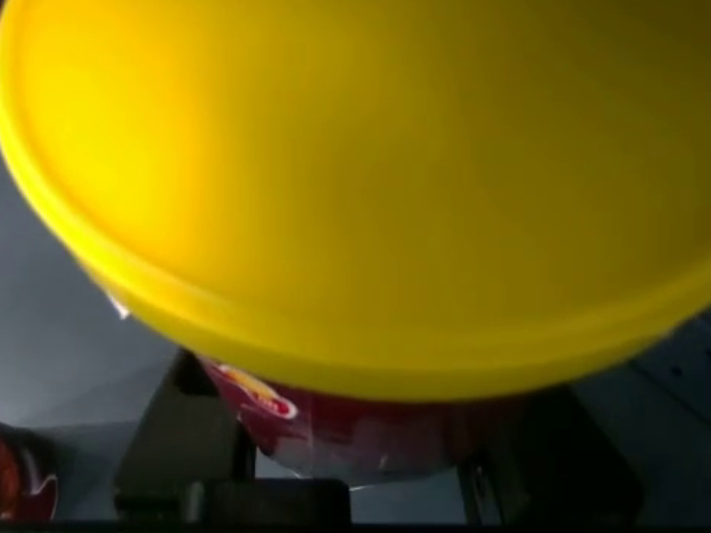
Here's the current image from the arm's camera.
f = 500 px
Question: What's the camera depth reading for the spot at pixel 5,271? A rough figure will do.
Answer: It's roughly 23 centimetres from the lens.

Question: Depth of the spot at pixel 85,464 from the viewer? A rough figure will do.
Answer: 19 centimetres.

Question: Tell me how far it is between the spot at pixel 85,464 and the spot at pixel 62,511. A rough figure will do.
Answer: I get 2 centimetres.

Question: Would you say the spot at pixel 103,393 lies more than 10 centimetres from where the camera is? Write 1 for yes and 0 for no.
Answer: 1

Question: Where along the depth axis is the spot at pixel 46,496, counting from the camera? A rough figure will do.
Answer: About 18 centimetres.

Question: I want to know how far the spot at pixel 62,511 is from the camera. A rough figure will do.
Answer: Close to 18 centimetres.

